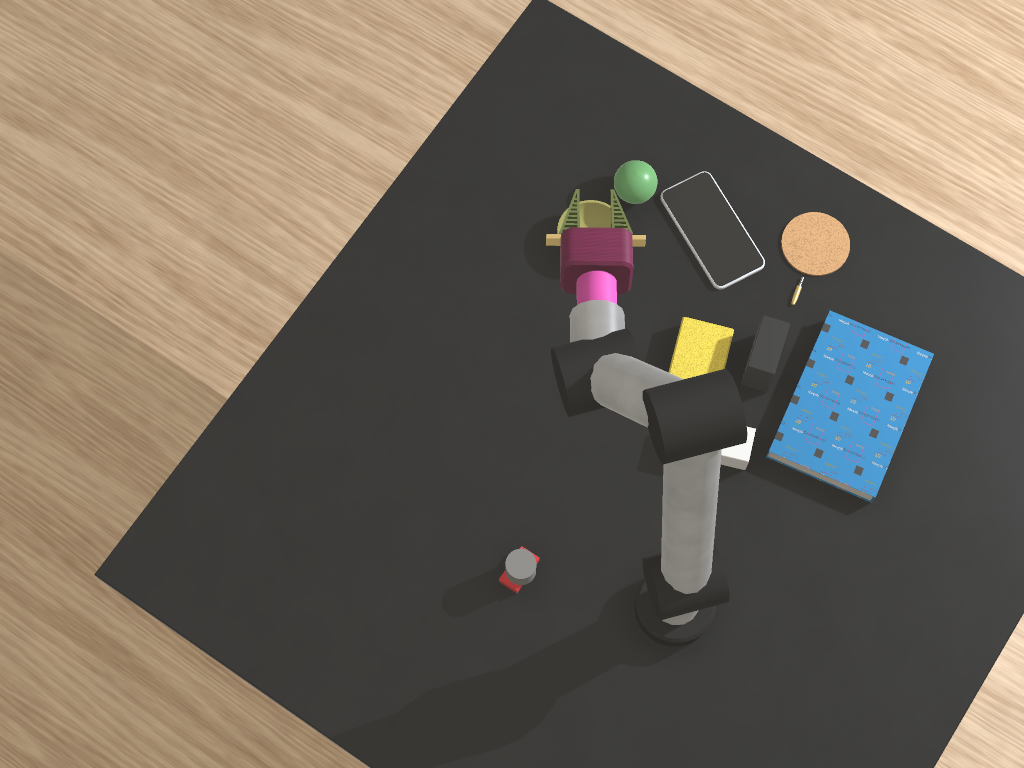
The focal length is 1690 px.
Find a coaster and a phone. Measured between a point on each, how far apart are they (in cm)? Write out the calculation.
Coaster: at (815, 244), depth ≈ 219.4 cm
Phone: at (712, 230), depth ≈ 219.7 cm
Gap in the image plane ≈ 13.5 cm
Depth gap = 219.7 − 219.4 = 0.3 cm
Total distance = √(gap in the image plane² + depth gap²) = √(13.5² + 0.3²) = 13.5 cm
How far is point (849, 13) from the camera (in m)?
3.142
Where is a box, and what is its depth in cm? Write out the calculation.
Pixel: (765, 353)
Edges: (754, 388), (776, 319)
Apparent span = √((776 − 754)² + (388 − 319)²) = 72 px
Actual span ≈ 9.3 cm
Depth = focal length × actual span ÷ apparent span = 1690 × 9.3 ÷ 72 = 218.3 cm
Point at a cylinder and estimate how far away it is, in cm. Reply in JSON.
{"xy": [520, 566], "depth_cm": 201.3}
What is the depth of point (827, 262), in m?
2.186
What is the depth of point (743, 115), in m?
2.259
